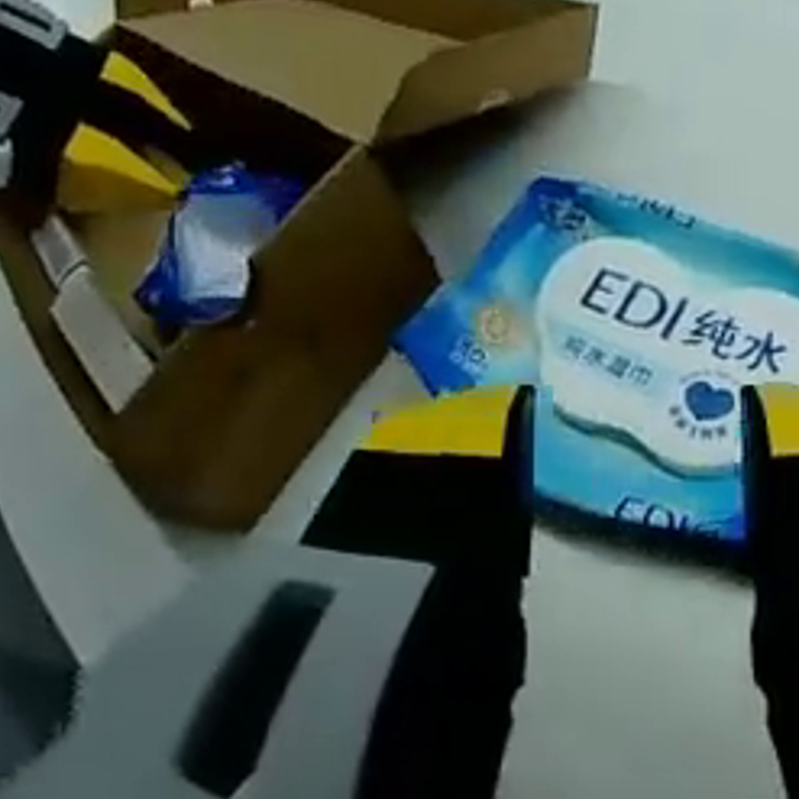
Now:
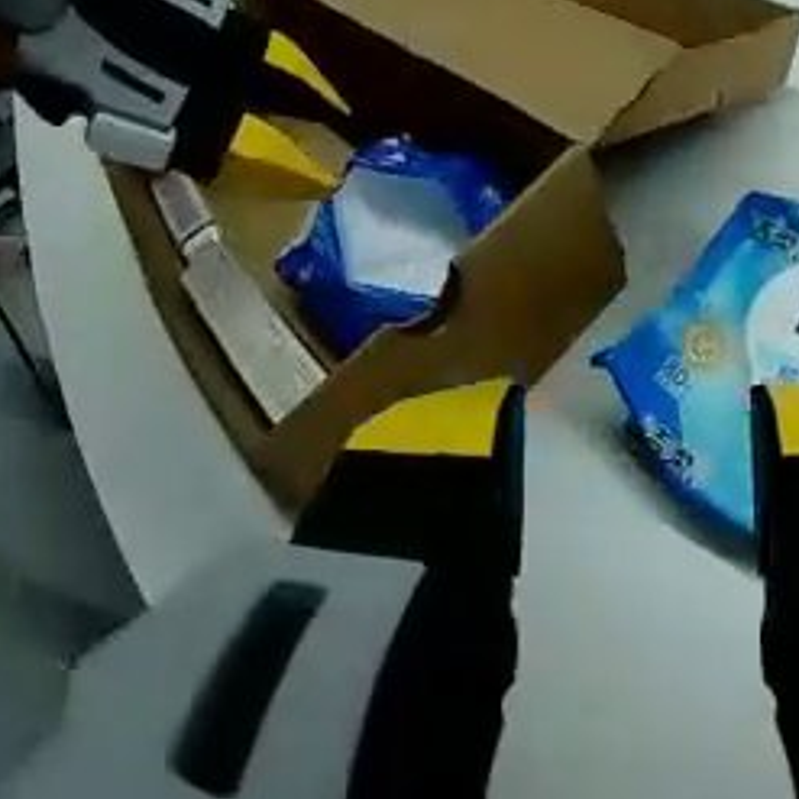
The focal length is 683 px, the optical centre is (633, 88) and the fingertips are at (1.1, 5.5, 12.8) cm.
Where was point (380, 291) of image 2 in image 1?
[211, 301]
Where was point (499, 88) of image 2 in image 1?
[302, 106]
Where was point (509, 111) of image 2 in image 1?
[306, 123]
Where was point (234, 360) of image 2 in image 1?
[90, 372]
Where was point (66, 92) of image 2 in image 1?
out of view
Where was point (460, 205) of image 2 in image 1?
[278, 217]
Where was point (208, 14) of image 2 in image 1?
[46, 37]
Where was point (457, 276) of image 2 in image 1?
[257, 273]
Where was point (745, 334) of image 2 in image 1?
[535, 311]
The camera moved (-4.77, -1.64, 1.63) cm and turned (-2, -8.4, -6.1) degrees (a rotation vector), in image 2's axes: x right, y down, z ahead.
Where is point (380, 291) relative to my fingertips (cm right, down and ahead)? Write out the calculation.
In image 1: (211, 301)
Lens distortion: too large to triangulate
Depth ≈ 24.6 cm
Right of the camera ≈ -9.9 cm
Down from the camera ≈ 7.9 cm
Offset = (right, down, depth) - fingertips = (-9.9, 7.9, 24.6) - (1.1, 5.5, 12.8) = (-11.0, 2.4, 11.8) cm
Is that point where the fingertips would close? no
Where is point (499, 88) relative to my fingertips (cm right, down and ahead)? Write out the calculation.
In image 1: (302, 106)
Lens distortion: too large to triangulate
Depth ≈ 26.4 cm
Right of the camera = (x - centre x) * depth / focal length = (499 - 633) * 26.4 / 683 = -5.2 cm
Down from the camera = (y - centre y) * depth / focal length = (88 - 88) * 26.4 / 683 = 0.0 cm
Offset = (right, down, depth) - fingertips = (-5.2, 0.0, 26.4) - (1.1, 5.5, 12.8) = (-6.3, -5.5, 13.6) cm
Is that point where the fingertips would close? no
